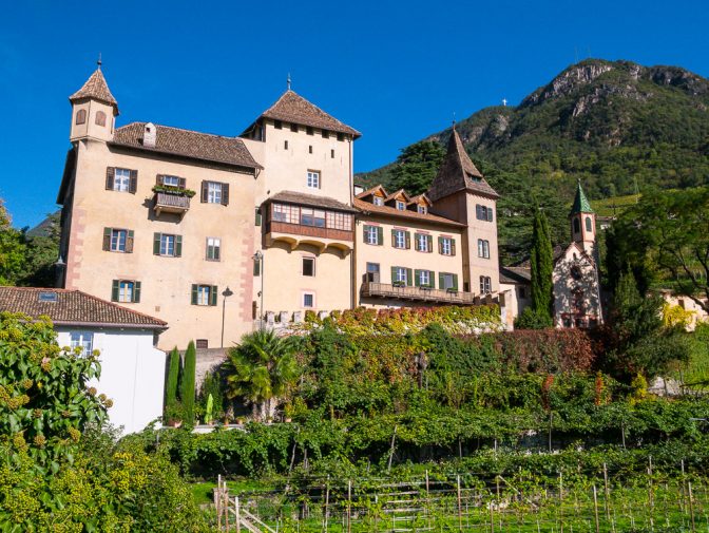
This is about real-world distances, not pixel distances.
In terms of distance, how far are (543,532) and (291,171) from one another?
28.8 m

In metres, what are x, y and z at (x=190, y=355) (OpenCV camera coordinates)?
(-7.52, 4.06, 30.53)

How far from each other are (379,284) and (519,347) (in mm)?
9496

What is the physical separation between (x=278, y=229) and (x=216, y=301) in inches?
226

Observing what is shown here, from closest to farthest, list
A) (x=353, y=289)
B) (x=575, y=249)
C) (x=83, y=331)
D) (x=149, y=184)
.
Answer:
1. (x=83, y=331)
2. (x=149, y=184)
3. (x=353, y=289)
4. (x=575, y=249)

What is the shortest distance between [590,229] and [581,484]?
3781cm

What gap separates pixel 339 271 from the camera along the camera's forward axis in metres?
41.2

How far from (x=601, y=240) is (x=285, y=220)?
48.7 metres

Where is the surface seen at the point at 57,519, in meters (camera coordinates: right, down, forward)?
(-3.66, 3.12, 8.20)

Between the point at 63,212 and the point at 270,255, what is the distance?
13.2 m

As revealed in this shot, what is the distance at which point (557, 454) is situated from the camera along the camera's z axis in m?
24.8

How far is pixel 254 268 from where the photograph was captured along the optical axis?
1492 inches

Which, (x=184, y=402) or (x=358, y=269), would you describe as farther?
(x=358, y=269)

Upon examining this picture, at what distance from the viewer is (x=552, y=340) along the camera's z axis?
37.5 m

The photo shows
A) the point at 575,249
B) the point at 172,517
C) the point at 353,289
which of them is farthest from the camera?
the point at 575,249

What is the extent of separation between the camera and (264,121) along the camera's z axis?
134 ft

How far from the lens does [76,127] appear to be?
3428 cm

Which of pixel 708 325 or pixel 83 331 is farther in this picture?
pixel 708 325

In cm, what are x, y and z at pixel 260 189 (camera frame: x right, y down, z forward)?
(-563, -459, 3969)

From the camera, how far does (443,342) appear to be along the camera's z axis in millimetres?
34875

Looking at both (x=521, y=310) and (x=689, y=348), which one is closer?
(x=689, y=348)

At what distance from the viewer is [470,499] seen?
2006cm

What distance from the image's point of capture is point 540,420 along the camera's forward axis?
2848cm
